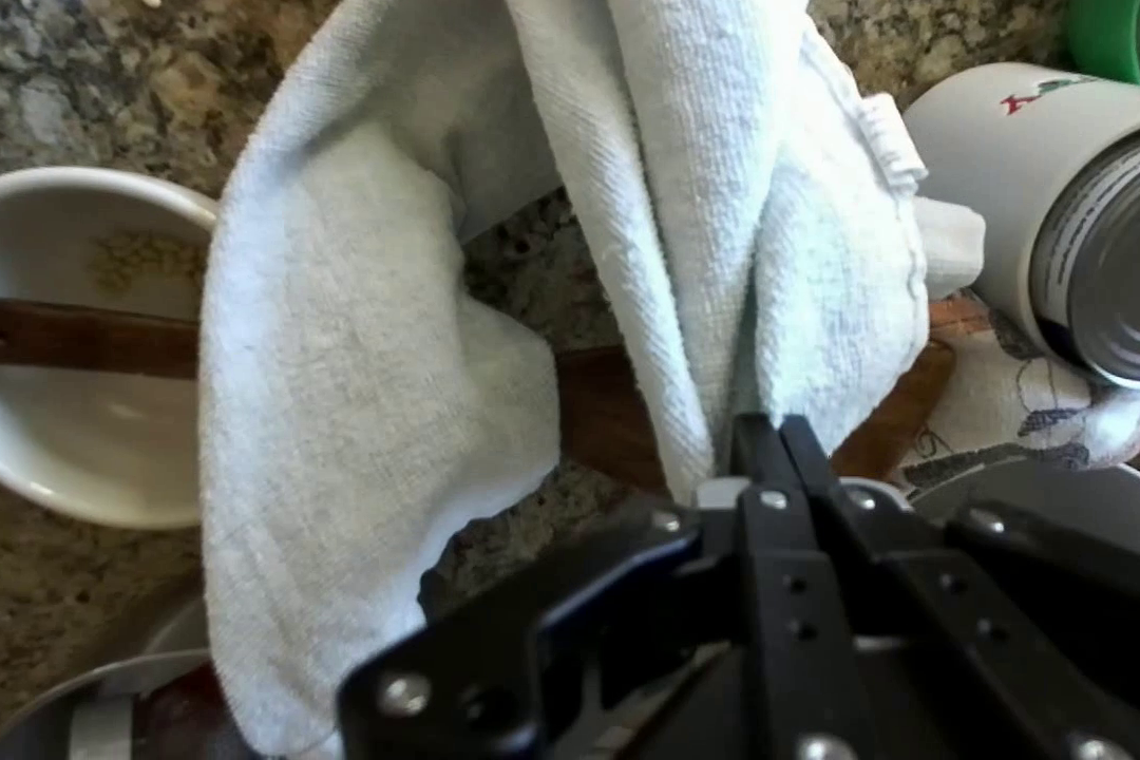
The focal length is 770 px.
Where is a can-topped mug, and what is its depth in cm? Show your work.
Pixel: (987, 158)
Edges: (1070, 362), (1124, 83)
Size in the image = sqrt((1124 - 1070)^2 + (362 - 83)^2) = 284 px
True size: about 8.8 cm
Distance = focal length * true size / size in the image = 770 * 8.8 / 284 = 23.9 cm
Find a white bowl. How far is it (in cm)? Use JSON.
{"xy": [74, 421], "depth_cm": 27.8}
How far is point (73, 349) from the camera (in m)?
0.25
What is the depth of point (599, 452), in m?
0.26
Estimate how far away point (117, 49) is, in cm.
27.5
